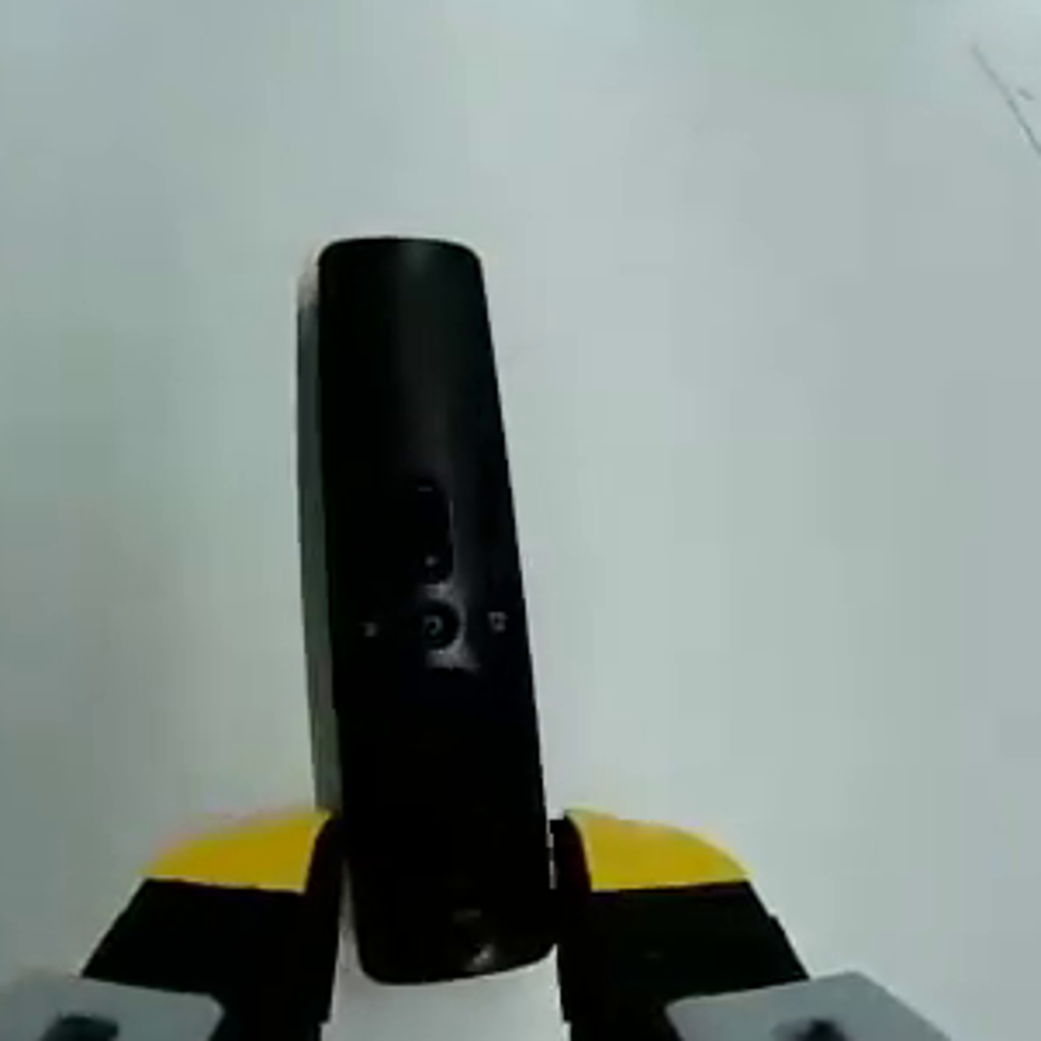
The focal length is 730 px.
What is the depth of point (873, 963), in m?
0.129
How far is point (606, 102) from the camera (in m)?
0.201
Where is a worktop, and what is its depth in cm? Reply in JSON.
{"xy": [838, 354], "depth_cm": 18.1}
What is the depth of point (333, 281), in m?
0.154
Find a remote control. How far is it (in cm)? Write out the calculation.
Location: (416, 593)
Endpoints: (328, 618), (520, 598)
Apparent span = √((520 - 328)² + (618 - 598)²) = 193 px
True span ≈ 3.6 cm
Distance from the camera = focal length × true span / apparent span = 730 × 3.6 / 193 = 13.6 cm
